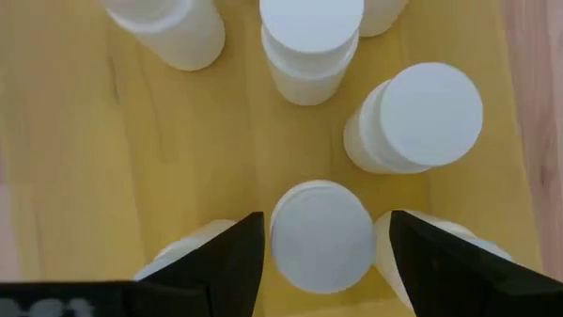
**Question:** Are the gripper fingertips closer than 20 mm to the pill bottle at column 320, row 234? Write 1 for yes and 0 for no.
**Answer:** 1

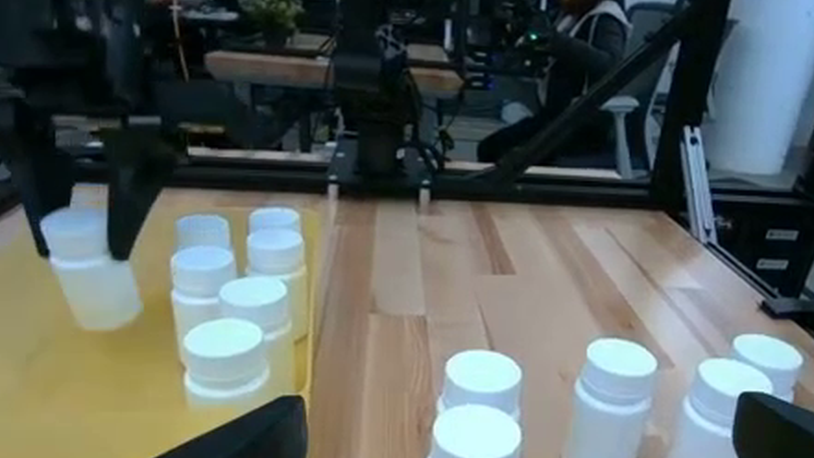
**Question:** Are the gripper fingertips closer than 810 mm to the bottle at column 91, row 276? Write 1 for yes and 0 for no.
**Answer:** 1

